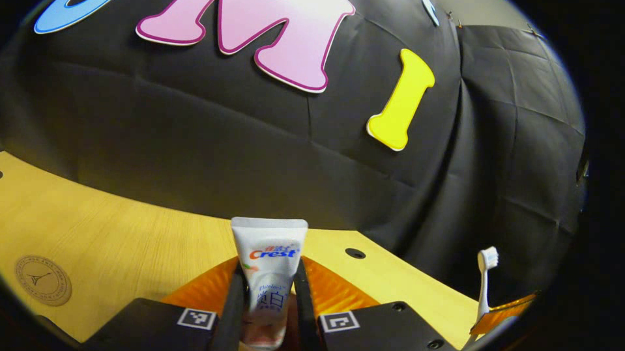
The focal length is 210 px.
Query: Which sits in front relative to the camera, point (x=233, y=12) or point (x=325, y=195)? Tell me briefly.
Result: Point (x=233, y=12) sits closer.
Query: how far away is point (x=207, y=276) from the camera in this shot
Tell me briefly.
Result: Depth: 3.9 inches.
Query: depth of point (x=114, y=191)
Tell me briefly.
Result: About 10.7 inches.
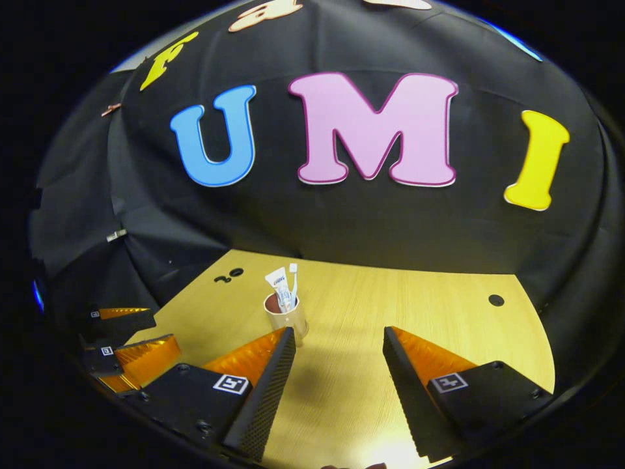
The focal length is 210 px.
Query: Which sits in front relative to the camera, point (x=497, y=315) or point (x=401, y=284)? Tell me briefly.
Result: Point (x=497, y=315) sits closer.
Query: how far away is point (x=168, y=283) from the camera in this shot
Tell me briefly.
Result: Depth: 31.2 inches.
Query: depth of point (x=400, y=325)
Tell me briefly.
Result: About 16.3 inches.
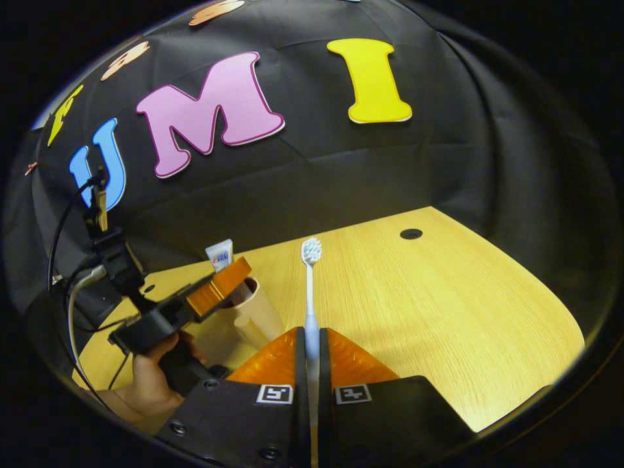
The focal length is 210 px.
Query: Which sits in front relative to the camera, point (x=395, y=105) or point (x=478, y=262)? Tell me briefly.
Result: Point (x=478, y=262) sits closer.
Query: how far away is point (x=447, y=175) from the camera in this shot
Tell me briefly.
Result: Depth: 18.3 inches.
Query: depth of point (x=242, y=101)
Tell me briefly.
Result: About 14.3 inches.
